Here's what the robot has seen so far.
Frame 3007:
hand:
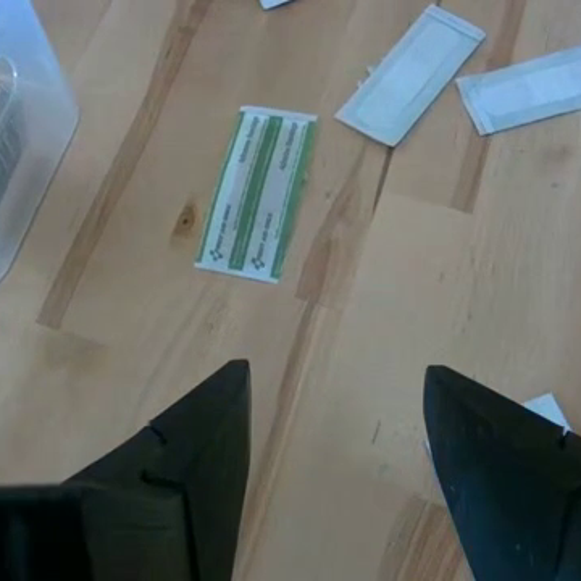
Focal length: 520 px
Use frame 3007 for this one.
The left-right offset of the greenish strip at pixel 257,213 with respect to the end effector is 1.2 inches to the left.
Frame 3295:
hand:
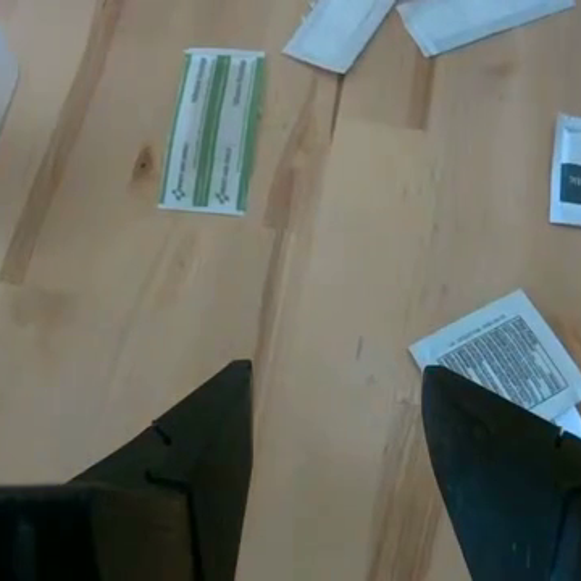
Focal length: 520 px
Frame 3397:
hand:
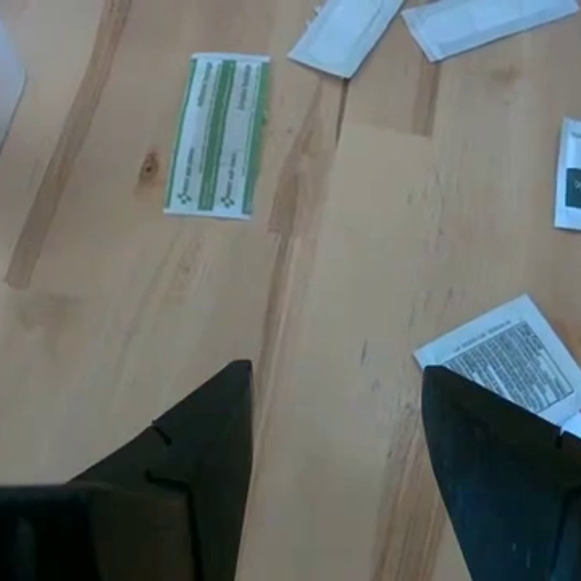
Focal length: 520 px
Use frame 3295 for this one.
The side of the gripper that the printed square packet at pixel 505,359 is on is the right.
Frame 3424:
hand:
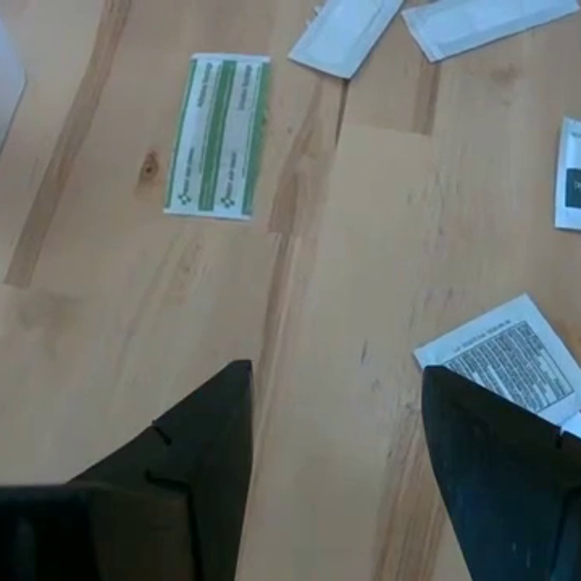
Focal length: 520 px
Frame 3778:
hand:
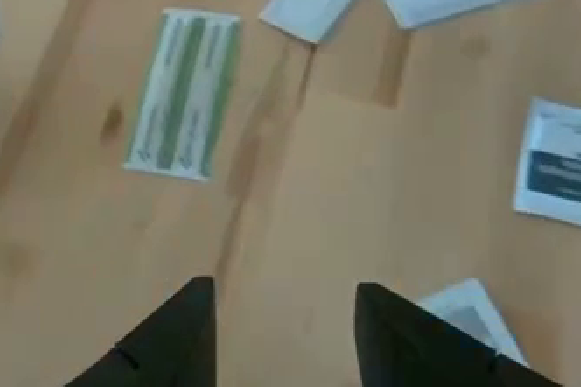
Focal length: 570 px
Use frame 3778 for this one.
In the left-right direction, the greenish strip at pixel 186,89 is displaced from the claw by 1.5 inches to the left.
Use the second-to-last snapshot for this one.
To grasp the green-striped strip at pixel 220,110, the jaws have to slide left.
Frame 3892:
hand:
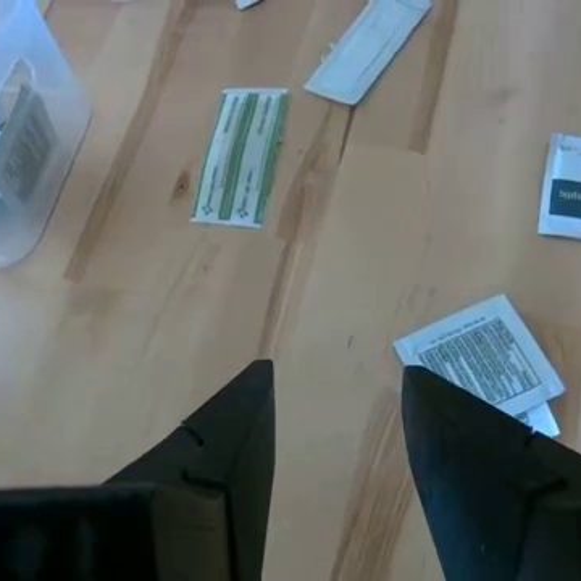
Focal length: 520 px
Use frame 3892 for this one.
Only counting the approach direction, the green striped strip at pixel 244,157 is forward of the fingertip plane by 8.0 inches.
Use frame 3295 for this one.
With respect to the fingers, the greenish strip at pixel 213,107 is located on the left.
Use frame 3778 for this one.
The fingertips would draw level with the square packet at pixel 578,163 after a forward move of 5.9 inches.
